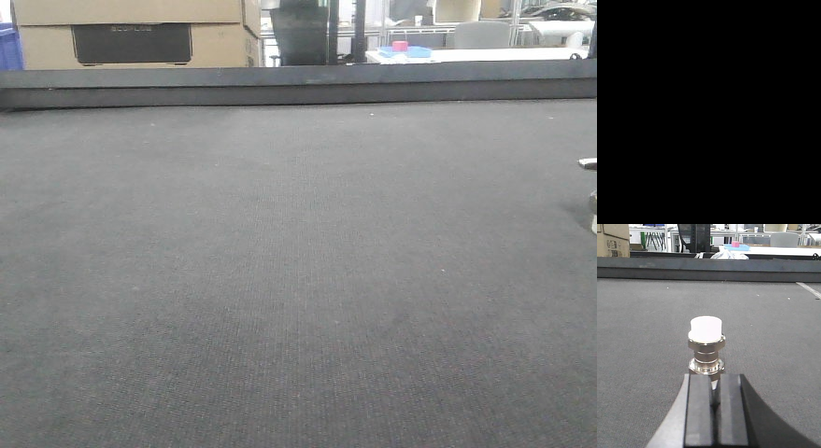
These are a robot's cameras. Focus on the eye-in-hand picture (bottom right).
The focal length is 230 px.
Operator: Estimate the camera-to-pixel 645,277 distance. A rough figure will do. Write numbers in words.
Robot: Eight hundred eighty-one millimetres.
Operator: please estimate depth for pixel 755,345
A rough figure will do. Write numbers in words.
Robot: Four hundred thirty-four millimetres.
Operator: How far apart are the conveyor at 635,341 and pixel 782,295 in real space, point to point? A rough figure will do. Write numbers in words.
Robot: Four hundred eighty-five millimetres.
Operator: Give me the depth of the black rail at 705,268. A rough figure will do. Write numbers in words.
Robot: Eight hundred fifty-nine millimetres.
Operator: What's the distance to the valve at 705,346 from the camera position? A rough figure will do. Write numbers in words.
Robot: Two hundred eighty-two millimetres.
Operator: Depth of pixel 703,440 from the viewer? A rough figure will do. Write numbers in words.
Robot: Seventy-two millimetres.
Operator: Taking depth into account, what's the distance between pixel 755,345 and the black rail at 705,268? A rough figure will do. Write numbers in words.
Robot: Five hundred fifteen millimetres.
